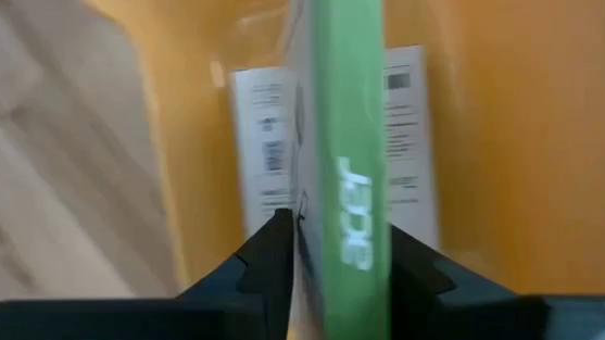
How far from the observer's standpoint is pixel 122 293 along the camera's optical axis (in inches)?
7.77

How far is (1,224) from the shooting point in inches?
8.25

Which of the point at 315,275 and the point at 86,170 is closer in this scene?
the point at 315,275

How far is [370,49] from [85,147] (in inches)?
7.45

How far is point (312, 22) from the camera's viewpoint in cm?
6.7

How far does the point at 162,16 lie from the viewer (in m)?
0.14

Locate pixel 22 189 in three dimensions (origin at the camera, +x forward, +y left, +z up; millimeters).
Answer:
(206, 168, -12)

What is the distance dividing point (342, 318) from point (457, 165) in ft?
0.38

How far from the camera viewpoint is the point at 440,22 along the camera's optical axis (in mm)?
157

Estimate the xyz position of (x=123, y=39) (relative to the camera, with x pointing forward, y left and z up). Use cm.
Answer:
(18.9, 9.8, 7.1)

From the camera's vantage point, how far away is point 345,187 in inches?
2.52

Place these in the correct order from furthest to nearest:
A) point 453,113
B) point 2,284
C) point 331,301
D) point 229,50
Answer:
point 2,284, point 229,50, point 453,113, point 331,301

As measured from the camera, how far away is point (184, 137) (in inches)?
5.74

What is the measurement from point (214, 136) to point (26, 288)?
15.7 centimetres

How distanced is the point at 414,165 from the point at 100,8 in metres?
0.13

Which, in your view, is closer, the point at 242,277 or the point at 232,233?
the point at 242,277

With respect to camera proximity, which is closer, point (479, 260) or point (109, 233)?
point (479, 260)

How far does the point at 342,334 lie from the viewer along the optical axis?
0.211ft

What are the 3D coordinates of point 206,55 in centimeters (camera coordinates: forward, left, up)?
(17.2, 4.7, 5.6)

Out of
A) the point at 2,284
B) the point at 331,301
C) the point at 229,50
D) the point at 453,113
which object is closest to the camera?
the point at 331,301

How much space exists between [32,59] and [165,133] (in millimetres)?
135

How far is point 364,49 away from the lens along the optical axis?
6.5 cm

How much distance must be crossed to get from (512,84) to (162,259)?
18.9 cm
